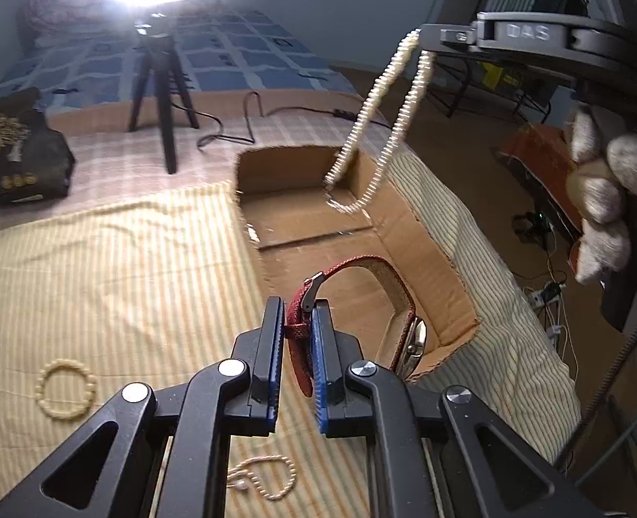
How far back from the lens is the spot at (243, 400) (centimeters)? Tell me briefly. 7.4cm or so.
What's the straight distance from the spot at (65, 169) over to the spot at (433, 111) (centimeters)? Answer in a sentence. I'd say 183.6cm.
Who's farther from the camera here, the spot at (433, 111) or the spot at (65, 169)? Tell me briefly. The spot at (433, 111), by depth.
